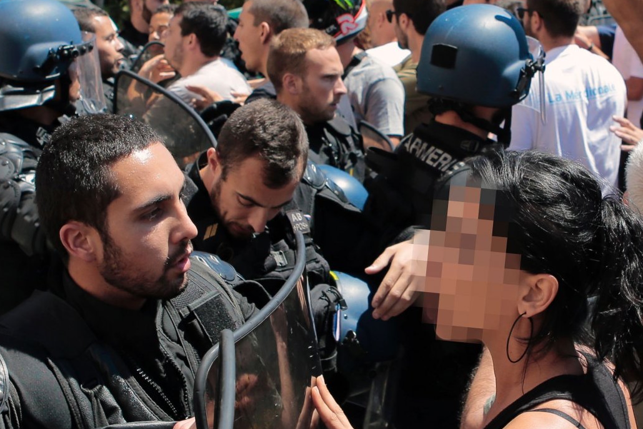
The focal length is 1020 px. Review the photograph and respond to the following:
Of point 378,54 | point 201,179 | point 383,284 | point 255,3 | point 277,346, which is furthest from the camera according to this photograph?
point 378,54

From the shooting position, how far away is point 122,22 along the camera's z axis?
18658 millimetres

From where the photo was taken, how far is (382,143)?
192 inches

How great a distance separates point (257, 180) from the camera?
3229 millimetres

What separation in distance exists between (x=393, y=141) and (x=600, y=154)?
1238mm

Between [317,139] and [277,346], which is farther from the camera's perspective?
[317,139]

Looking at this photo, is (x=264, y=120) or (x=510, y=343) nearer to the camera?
(x=510, y=343)

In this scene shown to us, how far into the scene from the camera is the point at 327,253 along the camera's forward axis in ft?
12.5

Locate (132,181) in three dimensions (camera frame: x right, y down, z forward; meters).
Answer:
(-0.44, -0.08, 2.42)

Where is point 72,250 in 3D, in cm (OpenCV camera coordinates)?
(-58, 8, 244)

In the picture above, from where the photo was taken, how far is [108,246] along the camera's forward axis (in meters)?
2.40

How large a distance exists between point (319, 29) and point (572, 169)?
12.3 ft

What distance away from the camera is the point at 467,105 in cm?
358

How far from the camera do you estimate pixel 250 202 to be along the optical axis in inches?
129

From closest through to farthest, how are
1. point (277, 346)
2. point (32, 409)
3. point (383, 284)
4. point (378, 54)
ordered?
point (277, 346) < point (32, 409) < point (383, 284) < point (378, 54)

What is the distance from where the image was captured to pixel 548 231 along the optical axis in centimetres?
178

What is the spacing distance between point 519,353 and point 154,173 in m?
1.06

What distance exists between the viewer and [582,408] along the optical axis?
1.70 meters

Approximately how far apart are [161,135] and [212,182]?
1.83 feet

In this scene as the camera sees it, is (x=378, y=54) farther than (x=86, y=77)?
Yes

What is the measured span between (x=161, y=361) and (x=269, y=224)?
43.2 inches

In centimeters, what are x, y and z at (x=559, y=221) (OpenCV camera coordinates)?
(42, 1, 178)

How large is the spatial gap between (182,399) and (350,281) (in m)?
1.17
